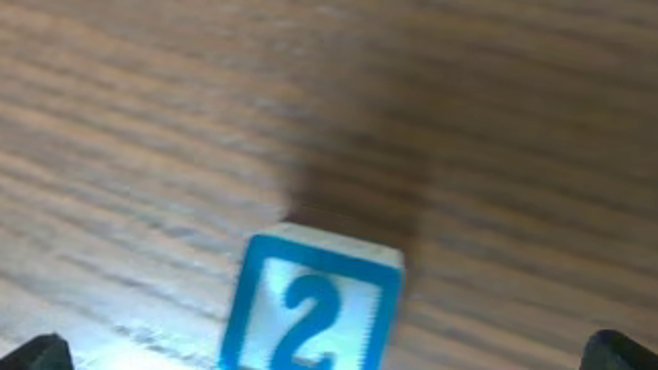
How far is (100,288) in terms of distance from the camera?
0.160 meters

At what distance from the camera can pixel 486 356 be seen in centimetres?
15.0

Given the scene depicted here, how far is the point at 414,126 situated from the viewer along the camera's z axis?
0.499 feet

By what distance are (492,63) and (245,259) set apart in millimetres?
72

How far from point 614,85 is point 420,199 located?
0.051 m

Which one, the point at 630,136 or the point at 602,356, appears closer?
the point at 602,356

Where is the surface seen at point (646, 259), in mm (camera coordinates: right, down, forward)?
(70, 16, 147)

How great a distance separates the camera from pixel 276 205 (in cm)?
15.5

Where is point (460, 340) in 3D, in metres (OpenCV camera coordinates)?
(0.030, 0.035, 0.151)

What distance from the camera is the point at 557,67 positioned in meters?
0.149

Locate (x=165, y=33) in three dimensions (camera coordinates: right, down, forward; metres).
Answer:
(-0.040, -0.037, 0.158)

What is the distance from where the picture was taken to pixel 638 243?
147 millimetres

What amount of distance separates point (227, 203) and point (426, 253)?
48 millimetres

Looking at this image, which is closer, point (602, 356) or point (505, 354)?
point (602, 356)

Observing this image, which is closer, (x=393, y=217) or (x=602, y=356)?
(x=602, y=356)

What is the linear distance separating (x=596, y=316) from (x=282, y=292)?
7.3 cm

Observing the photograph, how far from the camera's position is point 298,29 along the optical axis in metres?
0.155

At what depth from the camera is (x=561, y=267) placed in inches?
5.84

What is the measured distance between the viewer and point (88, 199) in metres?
0.160

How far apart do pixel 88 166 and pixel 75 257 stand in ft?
0.073

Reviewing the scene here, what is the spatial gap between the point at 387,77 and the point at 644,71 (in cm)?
5.7
